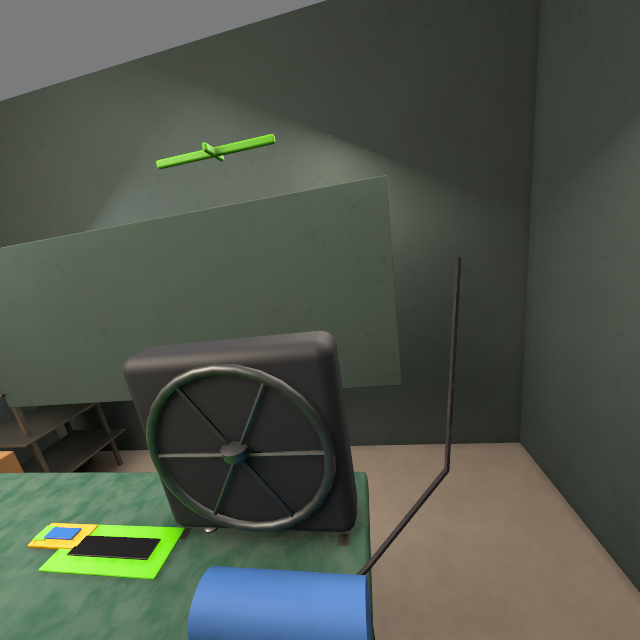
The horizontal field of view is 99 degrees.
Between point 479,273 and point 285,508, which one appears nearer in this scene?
point 285,508

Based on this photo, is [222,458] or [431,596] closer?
[222,458]

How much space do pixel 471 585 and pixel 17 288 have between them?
228.3cm

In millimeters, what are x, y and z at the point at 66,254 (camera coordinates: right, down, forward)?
(-1059, -274, 1142)

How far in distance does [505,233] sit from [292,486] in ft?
5.112

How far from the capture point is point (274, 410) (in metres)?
0.490

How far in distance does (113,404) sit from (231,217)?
6.482 feet

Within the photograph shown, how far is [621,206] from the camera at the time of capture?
0.903 metres

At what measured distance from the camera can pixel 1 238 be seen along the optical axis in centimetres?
185.7

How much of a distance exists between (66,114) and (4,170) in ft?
1.962

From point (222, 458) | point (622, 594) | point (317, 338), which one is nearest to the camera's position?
point (317, 338)

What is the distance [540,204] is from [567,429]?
106.5 cm

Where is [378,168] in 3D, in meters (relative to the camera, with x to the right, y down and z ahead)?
(0.305, -0.789, 1.424)

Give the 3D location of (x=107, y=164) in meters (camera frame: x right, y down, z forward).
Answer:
(-1.259, -0.921, 1.619)

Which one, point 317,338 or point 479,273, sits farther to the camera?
point 479,273

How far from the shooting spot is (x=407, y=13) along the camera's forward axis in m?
1.241

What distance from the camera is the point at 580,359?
1149 mm

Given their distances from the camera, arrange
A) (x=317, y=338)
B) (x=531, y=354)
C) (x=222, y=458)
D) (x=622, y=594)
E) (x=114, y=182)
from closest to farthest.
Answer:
(x=317, y=338) < (x=222, y=458) < (x=622, y=594) < (x=531, y=354) < (x=114, y=182)

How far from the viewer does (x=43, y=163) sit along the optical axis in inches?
65.88

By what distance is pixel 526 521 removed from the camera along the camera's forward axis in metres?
1.267

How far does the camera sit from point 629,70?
0.834m

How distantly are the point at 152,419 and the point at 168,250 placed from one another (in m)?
0.770

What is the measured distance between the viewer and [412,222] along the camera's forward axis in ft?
4.822
